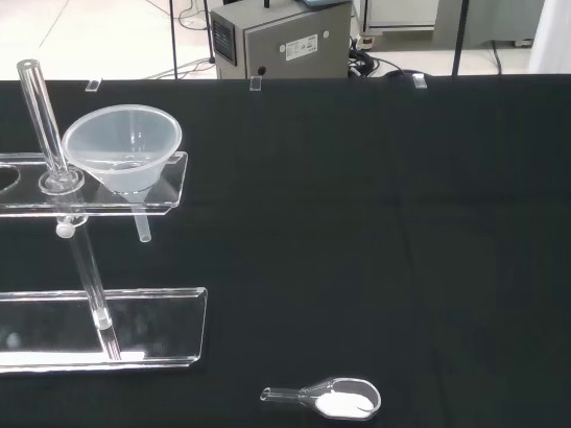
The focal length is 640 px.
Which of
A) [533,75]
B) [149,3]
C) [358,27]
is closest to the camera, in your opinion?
[533,75]

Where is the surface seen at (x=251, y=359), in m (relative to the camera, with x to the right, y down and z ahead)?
(-0.033, 0.141, 0.615)

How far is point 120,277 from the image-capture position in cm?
70.4

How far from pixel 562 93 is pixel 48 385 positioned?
2.835 feet

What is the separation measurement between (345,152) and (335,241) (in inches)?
7.51

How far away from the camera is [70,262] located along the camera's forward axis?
2.373ft

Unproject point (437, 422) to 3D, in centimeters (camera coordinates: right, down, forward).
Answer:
(13.5, 18.4, 56.1)

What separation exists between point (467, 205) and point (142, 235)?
16.70 inches

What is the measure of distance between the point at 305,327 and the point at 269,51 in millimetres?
1284

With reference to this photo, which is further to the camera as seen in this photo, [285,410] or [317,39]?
[317,39]

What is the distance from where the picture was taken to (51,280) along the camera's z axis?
70.3 centimetres

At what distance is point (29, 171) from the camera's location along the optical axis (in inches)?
21.02

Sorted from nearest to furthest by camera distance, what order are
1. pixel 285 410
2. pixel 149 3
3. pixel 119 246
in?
1. pixel 285 410
2. pixel 119 246
3. pixel 149 3

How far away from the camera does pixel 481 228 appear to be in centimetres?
76.6

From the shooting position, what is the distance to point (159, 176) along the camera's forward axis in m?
0.525

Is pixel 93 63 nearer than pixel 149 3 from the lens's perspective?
Yes

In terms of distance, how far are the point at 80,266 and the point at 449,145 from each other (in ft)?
1.799

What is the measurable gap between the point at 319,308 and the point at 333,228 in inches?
5.23

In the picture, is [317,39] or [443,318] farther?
[317,39]

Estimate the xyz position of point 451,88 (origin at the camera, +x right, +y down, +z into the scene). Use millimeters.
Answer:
(270, -205, 1041)

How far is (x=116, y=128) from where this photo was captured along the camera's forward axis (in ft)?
1.752

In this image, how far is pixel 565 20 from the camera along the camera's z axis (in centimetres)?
174.8

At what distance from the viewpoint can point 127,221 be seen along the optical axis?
2.558 ft
